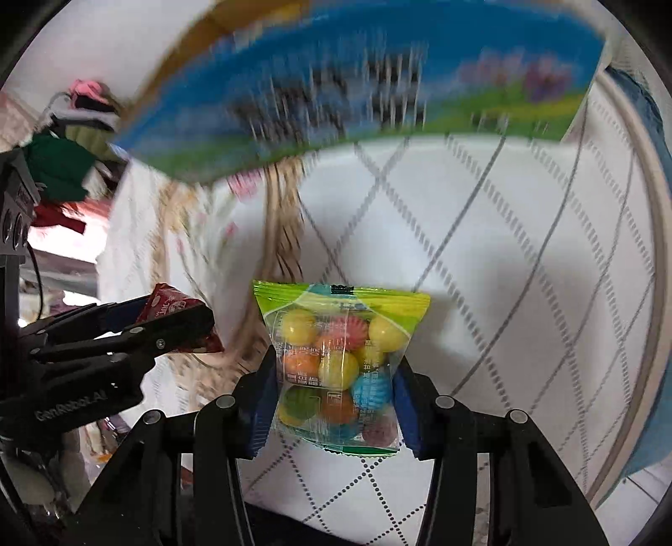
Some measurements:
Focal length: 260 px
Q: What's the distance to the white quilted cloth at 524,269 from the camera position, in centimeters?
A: 10.8 centimetres
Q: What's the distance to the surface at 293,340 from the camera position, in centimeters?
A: 9.9 centimetres
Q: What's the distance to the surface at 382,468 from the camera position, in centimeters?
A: 14.1 centimetres
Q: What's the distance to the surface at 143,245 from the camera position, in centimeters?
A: 24.7 centimetres
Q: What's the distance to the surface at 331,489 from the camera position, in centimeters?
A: 15.3 centimetres
